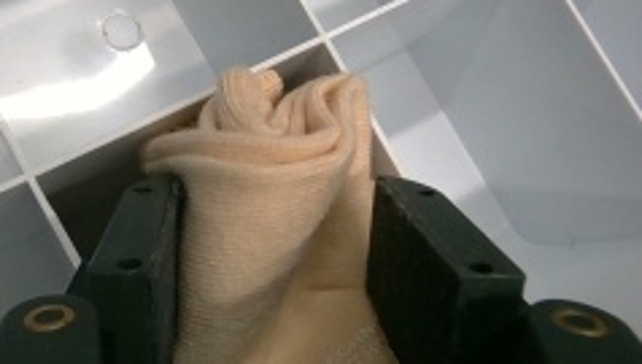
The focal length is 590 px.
Depth-wise, pixel <392, 63> exceeds the beige glove at pixel <271, 311> by 101 mm.
The camera is separated from pixel <252, 287> by 85 mm.
Depth comparison of pixel <319, 122> and pixel <497, 238>: the farther is pixel <497, 238>.
A straight line from the beige glove at pixel <271, 311> to pixel <55, 109> would be 90 mm long.
The camera sees pixel <206, 184> at a depth of 86 mm.
Pixel <55, 109> appears at a camera distance of 143 mm.
